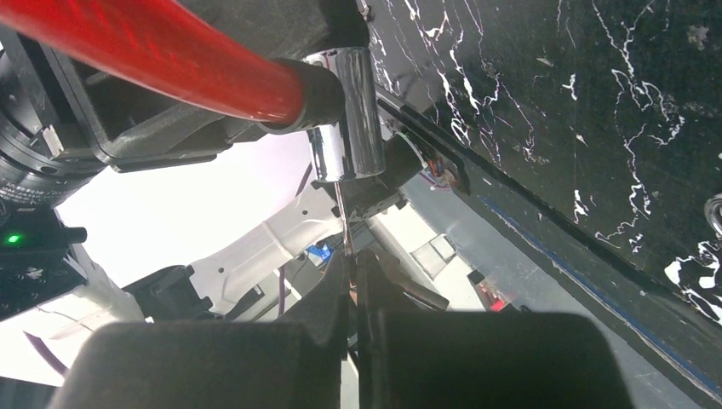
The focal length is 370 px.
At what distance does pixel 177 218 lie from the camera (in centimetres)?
74.9

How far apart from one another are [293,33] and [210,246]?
0.800 metres

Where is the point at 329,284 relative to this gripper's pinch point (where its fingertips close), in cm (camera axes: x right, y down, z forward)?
(-0.1, 0.3, -4.8)

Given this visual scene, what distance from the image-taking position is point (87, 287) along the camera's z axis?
0.272 meters

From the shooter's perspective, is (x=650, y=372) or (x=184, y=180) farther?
(x=184, y=180)

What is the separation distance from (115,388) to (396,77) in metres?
0.408

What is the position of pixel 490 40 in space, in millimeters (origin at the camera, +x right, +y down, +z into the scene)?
(74, -96, 210)

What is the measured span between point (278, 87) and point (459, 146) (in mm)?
343

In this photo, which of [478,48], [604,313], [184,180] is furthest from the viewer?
[184,180]

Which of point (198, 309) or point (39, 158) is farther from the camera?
point (198, 309)

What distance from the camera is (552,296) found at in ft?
1.499

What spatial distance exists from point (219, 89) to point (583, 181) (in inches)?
9.12

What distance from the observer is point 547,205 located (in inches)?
12.16

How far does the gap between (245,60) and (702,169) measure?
17.9 cm

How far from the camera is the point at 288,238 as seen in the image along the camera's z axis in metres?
0.446

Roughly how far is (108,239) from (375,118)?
0.765m

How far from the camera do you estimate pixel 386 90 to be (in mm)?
476

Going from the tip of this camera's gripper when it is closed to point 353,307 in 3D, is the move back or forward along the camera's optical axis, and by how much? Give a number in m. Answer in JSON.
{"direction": "back", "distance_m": 0.063}

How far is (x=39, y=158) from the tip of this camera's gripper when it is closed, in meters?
0.140

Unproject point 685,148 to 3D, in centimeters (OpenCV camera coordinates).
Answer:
(13.1, -2.4, 14.8)

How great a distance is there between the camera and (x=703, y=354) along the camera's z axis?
25.4cm

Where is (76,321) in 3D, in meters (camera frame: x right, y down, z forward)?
(-0.227, 0.090, 0.290)

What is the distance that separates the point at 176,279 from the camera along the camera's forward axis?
1.405ft

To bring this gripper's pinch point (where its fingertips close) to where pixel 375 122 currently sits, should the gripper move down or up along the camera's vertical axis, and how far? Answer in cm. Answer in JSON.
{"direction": "up", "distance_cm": 4.5}

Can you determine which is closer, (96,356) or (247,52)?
(96,356)

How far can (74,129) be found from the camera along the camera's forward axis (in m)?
0.117

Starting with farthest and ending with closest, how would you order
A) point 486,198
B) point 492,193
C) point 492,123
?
point 486,198
point 492,193
point 492,123
